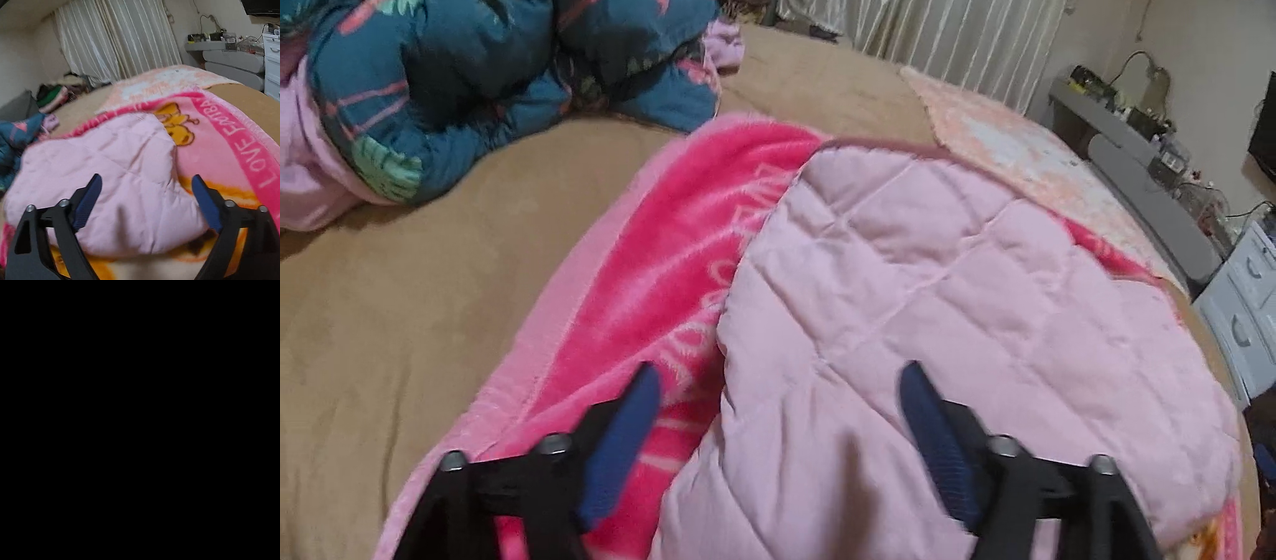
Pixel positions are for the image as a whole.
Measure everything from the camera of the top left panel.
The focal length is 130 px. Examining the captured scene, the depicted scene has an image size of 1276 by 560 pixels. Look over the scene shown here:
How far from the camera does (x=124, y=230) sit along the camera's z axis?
11.6 cm

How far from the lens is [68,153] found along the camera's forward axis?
0.24m

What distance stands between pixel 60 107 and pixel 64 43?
1.47 metres

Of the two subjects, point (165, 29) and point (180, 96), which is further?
point (165, 29)

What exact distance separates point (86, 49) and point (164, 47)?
4.946 ft

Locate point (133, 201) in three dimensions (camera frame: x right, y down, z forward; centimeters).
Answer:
(-0.8, 6.9, 13.8)

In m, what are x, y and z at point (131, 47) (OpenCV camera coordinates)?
(-0.182, -1.714, 2.014)

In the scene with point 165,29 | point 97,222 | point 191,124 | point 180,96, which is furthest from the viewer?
point 165,29

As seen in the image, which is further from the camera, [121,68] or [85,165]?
[121,68]

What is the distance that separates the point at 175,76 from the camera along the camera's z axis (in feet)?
2.81

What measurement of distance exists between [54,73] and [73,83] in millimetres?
876

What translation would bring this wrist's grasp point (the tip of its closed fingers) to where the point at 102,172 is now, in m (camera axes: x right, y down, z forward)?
(-0.061, 0.007, 0.049)

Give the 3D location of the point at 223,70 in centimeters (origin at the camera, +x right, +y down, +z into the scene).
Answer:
(106.3, -89.8, 127.5)

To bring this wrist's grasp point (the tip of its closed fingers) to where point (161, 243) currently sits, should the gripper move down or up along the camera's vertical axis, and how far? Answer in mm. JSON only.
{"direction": "down", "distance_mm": 67}

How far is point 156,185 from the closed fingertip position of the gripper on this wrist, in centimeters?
2.2

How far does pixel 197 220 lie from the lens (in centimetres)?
10.8

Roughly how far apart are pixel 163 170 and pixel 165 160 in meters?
0.02

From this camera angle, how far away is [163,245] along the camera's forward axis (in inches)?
4.01

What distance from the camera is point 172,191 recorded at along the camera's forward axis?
0.13m

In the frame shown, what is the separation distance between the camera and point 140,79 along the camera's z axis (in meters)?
1.18

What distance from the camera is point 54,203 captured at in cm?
14.9

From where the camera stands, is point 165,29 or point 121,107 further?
point 165,29

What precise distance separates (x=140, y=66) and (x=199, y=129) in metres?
2.38

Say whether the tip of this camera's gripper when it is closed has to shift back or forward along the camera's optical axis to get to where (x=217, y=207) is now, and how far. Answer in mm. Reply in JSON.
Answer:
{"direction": "back", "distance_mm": 65}

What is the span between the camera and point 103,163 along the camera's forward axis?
19.1cm

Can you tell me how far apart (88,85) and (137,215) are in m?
2.62

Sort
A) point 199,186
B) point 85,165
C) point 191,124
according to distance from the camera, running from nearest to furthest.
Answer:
1. point 199,186
2. point 85,165
3. point 191,124
